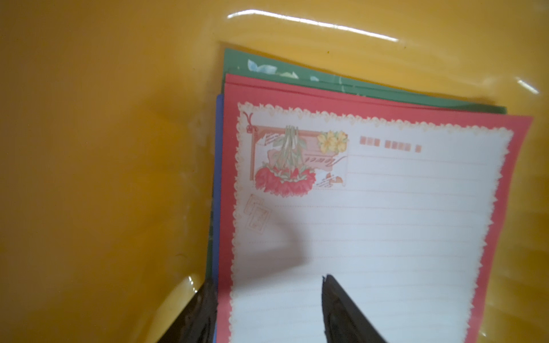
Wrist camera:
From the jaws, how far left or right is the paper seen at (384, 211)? right: 2.5 inches
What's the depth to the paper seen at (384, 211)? 4.2 inches
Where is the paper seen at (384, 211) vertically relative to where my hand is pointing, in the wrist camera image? up: 0.9 inches
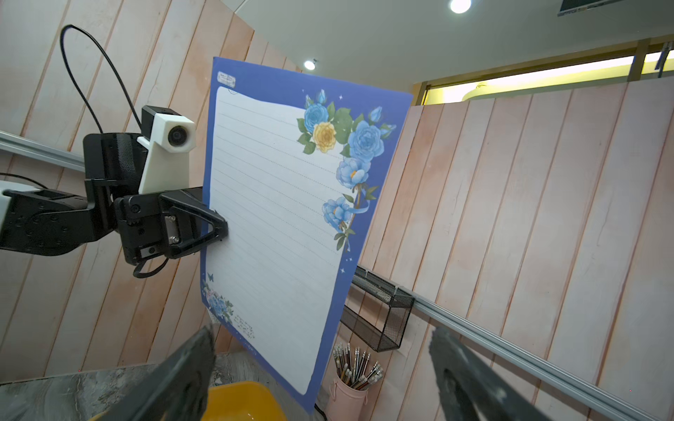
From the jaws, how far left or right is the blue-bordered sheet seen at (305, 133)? left: 0.6 inches
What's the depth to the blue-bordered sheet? 6.6 inches
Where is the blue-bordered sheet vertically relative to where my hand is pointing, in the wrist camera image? up: 2.2 inches
